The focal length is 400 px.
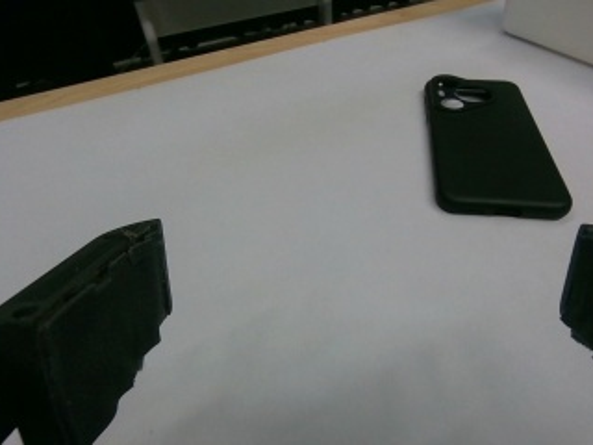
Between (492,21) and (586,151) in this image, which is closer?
(586,151)

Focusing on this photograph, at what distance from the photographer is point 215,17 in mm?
1627

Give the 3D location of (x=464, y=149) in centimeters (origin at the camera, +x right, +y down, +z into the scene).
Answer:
(11.2, -4.9, 25.9)

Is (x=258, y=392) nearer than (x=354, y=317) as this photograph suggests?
Yes

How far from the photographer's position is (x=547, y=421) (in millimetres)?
146

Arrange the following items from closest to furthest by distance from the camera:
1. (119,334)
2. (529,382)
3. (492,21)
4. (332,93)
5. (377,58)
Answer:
(119,334), (529,382), (332,93), (377,58), (492,21)

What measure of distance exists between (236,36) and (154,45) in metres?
0.657

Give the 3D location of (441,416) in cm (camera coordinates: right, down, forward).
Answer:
(5.7, 7.5, 15.1)

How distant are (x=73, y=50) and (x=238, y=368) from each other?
5.668 ft

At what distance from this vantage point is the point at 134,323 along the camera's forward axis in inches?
3.05

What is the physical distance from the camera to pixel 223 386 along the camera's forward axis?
0.555 ft

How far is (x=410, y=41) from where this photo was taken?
426 mm

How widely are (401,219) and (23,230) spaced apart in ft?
0.732

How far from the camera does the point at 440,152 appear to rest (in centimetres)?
25.8

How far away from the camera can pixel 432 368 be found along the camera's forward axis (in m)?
0.166

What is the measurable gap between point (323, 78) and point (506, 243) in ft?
0.769

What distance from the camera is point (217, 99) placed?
357mm

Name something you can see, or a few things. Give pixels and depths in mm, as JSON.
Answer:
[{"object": "black phone case", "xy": [492, 149], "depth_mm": 257}]
